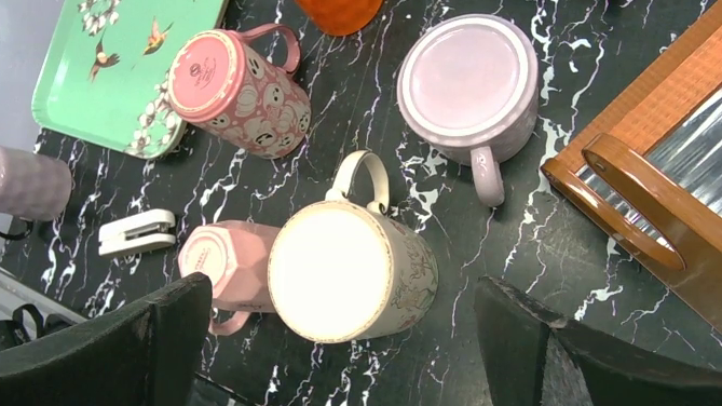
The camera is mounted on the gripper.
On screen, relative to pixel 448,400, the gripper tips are higher.
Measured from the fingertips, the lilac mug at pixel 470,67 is 245 mm away.
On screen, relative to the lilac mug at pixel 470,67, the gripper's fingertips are lower.
